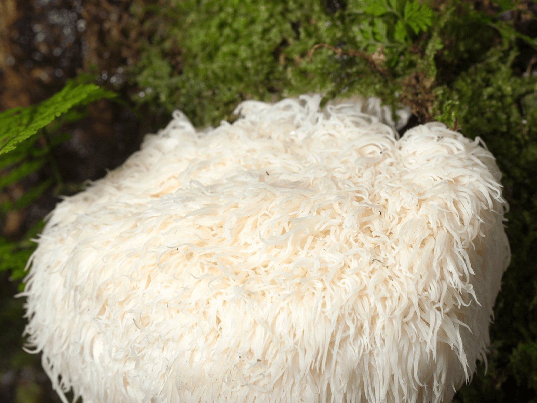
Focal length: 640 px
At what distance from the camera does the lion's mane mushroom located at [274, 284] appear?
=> 170 mm
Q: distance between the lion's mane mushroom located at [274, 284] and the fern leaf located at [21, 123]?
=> 101 mm
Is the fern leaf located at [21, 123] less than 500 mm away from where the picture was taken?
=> Yep
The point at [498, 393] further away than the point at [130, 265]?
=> Yep
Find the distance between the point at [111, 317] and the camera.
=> 183 mm
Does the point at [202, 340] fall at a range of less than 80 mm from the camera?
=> Nope
